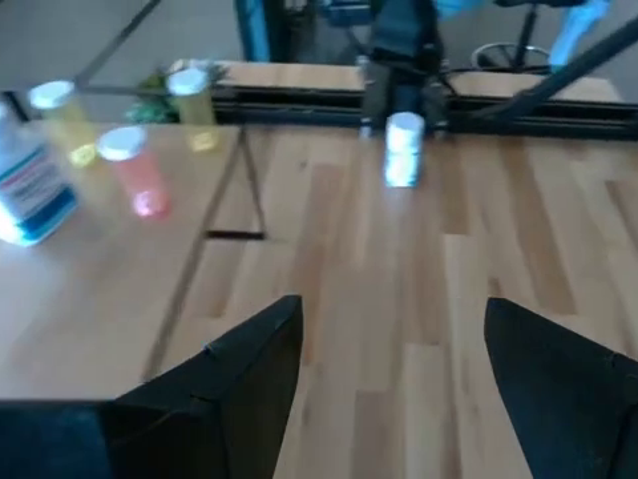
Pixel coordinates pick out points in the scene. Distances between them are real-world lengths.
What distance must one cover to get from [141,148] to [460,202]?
14.52 inches

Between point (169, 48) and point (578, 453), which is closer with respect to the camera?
point (578, 453)

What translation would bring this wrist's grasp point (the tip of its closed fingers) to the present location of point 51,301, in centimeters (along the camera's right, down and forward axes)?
(-18.5, 1.8, 17.3)

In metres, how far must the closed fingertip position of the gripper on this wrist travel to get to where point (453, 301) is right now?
0.345

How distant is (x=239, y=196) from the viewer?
551mm

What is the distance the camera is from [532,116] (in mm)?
607

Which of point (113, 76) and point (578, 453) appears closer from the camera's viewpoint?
point (578, 453)

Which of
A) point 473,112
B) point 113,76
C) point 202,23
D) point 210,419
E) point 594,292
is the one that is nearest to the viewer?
point 210,419

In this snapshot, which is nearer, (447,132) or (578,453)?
(578,453)

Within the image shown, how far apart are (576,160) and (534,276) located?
0.747 feet

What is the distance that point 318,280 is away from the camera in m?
0.459

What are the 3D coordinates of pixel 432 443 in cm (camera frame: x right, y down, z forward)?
(9.4, 16.9, 34.5)

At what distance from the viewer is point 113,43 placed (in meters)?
2.655

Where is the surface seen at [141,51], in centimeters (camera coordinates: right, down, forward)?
(-99.8, -106.9, 255.6)

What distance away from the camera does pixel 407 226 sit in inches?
19.67

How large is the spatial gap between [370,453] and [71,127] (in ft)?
1.140

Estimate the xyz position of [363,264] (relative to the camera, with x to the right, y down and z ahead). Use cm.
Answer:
(5.0, 2.7, 46.8)

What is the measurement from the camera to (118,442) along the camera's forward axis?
3.8 centimetres

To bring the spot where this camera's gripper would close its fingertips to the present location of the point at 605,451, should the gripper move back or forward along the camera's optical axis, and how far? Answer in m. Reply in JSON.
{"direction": "back", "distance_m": 0.048}

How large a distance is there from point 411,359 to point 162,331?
0.227m

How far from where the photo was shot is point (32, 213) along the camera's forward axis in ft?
0.987

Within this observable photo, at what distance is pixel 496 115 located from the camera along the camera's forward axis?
0.588 m

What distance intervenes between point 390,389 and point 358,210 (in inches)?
8.72

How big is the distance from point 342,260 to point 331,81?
0.371m

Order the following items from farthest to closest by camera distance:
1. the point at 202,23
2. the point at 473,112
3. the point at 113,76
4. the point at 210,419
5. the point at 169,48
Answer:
the point at 202,23
the point at 169,48
the point at 113,76
the point at 473,112
the point at 210,419

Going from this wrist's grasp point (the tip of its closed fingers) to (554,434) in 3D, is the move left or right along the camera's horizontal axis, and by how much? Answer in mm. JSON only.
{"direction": "right", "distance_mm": 21}

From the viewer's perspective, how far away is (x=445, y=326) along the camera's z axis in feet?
1.353
